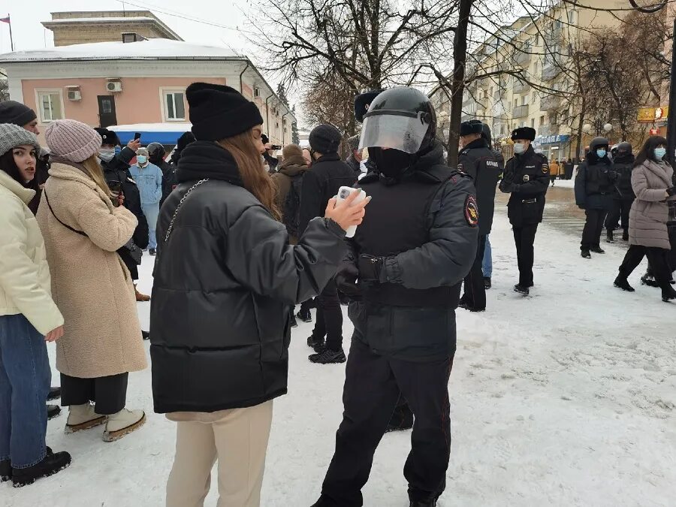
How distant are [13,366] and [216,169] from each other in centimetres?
174

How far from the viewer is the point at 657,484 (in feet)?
8.17

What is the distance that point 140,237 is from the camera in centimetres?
382

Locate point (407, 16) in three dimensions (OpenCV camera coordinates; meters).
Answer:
(1.25, -4.26, 8.62)

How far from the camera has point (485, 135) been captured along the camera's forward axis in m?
5.60

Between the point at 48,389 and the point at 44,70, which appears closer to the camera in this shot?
the point at 48,389

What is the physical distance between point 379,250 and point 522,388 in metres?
2.15

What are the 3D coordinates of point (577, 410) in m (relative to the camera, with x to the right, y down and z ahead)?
(1.64, 1.07, 3.27)

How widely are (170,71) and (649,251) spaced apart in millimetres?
26867

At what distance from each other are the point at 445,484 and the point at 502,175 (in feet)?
17.1

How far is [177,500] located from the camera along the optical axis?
178 centimetres

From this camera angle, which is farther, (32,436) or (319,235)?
(32,436)

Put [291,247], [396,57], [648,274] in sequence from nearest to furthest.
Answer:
[291,247], [648,274], [396,57]

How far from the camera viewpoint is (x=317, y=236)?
62.5 inches

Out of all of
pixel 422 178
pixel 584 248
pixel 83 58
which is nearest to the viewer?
pixel 422 178

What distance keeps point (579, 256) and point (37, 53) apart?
29735 mm

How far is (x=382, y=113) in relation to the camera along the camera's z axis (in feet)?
7.07

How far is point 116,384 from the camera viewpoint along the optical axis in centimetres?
293

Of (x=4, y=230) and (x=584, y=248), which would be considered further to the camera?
(x=584, y=248)

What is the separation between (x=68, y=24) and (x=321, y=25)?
5239 cm

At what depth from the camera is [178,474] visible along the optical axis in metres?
1.78

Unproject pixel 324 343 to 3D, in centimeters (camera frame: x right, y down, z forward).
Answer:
(-12, 85, 452)

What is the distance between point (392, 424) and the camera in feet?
10.3
